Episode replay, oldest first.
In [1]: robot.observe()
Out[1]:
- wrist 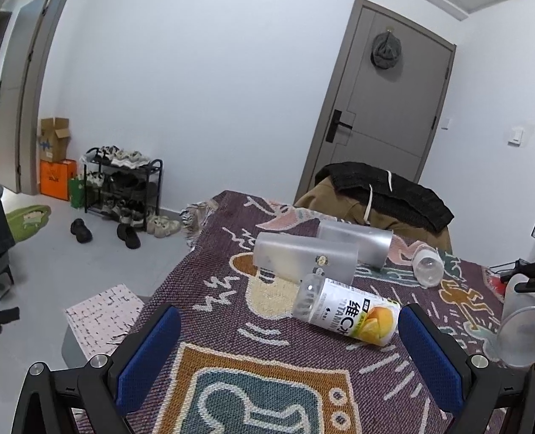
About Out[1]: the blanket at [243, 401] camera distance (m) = 0.19
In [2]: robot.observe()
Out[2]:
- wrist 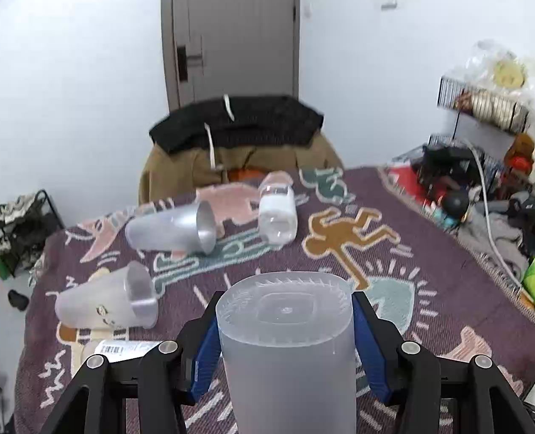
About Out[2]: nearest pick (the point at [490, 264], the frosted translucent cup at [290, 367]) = frosted translucent cup at [290, 367]
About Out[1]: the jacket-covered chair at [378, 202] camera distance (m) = 0.81
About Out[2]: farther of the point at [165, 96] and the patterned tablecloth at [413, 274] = point at [165, 96]
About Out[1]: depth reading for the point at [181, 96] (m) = 1.66
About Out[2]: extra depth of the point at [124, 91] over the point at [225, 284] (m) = 0.92
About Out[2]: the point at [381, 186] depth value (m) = 0.56
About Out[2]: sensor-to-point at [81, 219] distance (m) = 1.58
